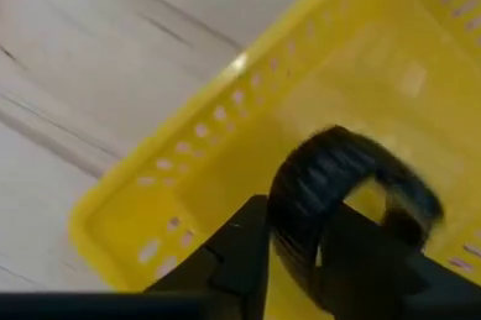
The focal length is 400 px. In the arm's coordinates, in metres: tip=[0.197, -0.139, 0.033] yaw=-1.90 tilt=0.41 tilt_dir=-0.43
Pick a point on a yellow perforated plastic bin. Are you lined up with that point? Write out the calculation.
Yellow perforated plastic bin: pixel (479, 80)
Spot straight below the gripper: (295, 212)
Error right in the picture ≈ 0.081 m
Error up in the picture ≈ 0.047 m
Picture right, in the arm's axes = (cos(yaw), sin(yaw)) = (cos(-1.90), sin(-1.90)) = (-0.323, -0.946)
Picture up, in the arm's axes = (-sin(yaw), cos(yaw)) = (0.946, -0.323)
Move = error right × picture right + error up × picture up = 0.081 × (-0.323, -0.946) + 0.047 × (0.946, -0.323) = (0.018, -0.092) m
Goal = tip + move = (0.197, -0.139) + (0.018, -0.092) = (0.215, -0.231) m
Length of the move = √(0.018² + (-0.092)²) = 0.094 m
Lined up (within 0.02 m)? 0.094 ≥ 0.02, so no
